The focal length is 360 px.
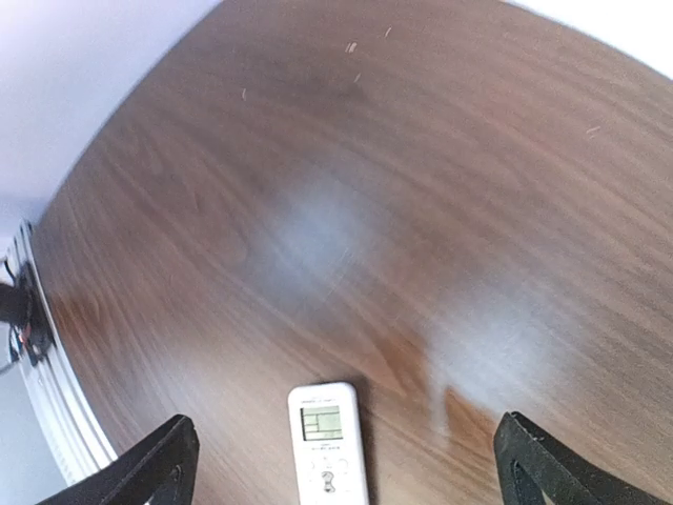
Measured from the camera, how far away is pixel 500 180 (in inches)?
10.79

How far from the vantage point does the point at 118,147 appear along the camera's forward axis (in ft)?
1.496

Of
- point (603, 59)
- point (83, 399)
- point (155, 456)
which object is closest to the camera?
point (155, 456)

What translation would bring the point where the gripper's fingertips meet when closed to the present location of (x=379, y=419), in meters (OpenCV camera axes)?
(0.026, 0.070, 0.150)

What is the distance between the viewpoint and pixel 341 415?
23.2 cm

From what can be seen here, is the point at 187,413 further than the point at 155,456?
Yes

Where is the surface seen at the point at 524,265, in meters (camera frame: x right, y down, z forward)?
(0.139, 0.012, 0.247)

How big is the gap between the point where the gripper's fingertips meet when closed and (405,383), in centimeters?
16.6

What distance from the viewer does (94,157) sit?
475 mm

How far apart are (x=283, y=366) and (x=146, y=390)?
0.529 ft

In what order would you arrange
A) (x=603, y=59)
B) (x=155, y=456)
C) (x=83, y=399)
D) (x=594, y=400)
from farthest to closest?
1. (x=83, y=399)
2. (x=603, y=59)
3. (x=594, y=400)
4. (x=155, y=456)

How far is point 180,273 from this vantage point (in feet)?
1.106

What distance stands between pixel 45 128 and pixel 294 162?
498 millimetres

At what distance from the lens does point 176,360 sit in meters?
0.307

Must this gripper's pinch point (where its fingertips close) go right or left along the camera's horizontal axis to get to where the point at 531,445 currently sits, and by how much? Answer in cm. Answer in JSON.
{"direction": "right", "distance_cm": 4.7}

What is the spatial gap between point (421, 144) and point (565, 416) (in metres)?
0.254

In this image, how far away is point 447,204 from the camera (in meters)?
0.281

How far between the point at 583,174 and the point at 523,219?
7.5 cm

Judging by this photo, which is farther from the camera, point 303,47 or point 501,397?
point 303,47

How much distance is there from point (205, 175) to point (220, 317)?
0.533 ft

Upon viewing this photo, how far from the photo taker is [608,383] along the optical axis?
0.653ft

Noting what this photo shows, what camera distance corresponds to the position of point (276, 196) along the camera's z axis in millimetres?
332

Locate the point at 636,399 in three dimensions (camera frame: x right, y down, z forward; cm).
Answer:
(22.1, 11.2, 18.7)

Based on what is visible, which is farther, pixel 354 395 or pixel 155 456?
pixel 354 395

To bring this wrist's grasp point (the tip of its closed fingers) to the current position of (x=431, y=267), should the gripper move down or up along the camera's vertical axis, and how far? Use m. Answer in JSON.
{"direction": "up", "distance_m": 0.041}

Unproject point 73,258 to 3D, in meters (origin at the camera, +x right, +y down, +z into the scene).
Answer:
(-0.384, 0.011, 0.410)

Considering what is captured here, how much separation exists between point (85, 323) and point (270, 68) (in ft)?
1.304
